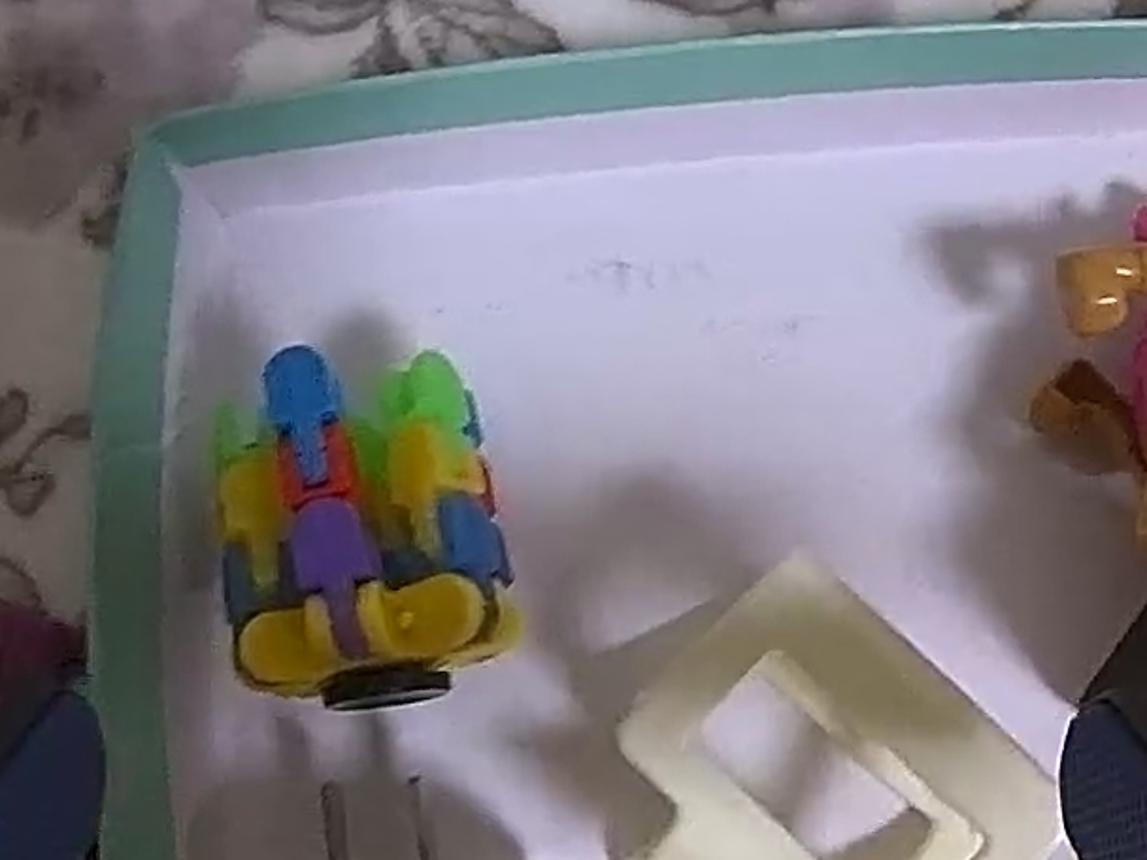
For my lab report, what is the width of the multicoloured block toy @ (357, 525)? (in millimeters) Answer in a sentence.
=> The breadth of the multicoloured block toy @ (357, 525) is about 36 mm.
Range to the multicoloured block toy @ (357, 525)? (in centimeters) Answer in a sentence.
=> From where the picture was taken, the multicoloured block toy @ (357, 525) is about 13.4 cm away.
